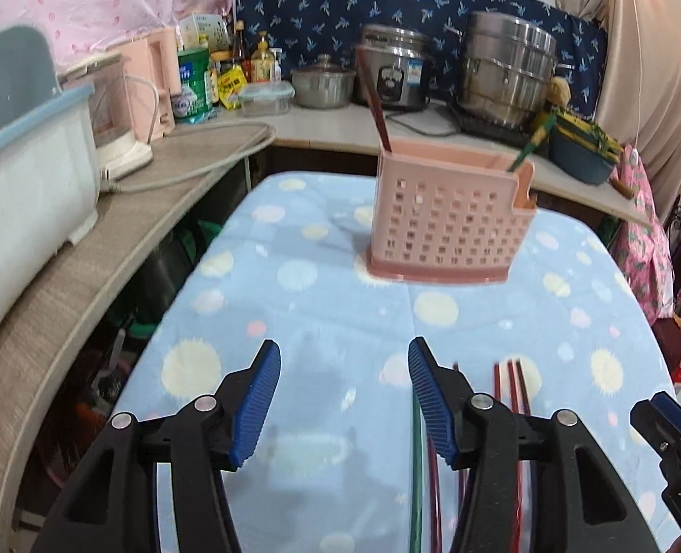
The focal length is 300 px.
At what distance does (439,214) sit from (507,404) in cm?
19.6

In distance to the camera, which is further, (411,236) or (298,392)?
(411,236)

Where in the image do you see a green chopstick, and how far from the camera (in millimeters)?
(416, 496), 180 millimeters

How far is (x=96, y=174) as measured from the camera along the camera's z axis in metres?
0.264

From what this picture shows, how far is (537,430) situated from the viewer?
0.065 m

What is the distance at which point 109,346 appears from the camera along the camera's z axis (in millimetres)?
425

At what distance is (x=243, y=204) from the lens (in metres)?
0.453

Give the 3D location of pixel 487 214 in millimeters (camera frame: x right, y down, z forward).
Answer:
(150, -63, 280)

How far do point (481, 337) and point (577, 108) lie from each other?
1.076 meters

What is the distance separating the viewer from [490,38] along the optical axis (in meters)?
0.512

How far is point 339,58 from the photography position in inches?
36.21

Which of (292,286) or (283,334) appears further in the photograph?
(292,286)

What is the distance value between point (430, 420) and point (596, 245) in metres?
0.591

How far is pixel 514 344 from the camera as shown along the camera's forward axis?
27.9 cm

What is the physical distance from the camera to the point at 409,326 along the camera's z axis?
11.72 inches

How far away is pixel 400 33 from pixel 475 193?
672 millimetres

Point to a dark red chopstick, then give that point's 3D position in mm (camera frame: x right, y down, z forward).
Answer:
[374, 103], at (34, -171, 263)

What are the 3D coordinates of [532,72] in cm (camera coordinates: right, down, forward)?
(49.3, -51.4, 52.3)

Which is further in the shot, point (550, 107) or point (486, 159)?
point (550, 107)

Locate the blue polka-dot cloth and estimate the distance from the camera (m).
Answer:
(321,319), 0.301 m

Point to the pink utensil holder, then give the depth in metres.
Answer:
(445, 220), 0.288 metres
